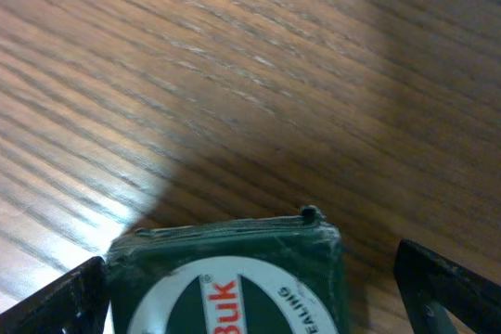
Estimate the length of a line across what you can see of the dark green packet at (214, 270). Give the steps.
Actual size ≈ 5.9 cm
Opposite edges: (108, 270), (343, 270)
Size in the image = 343 - 108 = 235 px
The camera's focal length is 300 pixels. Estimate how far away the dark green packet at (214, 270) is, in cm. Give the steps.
Depth = focal length × actual size / size in the image = 300 × 5.9 / 235 = 7.5 cm
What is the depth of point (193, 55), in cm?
9.7
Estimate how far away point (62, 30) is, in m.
0.099
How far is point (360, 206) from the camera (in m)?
0.098
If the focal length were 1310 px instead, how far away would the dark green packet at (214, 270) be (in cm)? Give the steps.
Depth = focal length × actual size / size in the image = 1310 × 5.9 / 235 = 32.9 cm
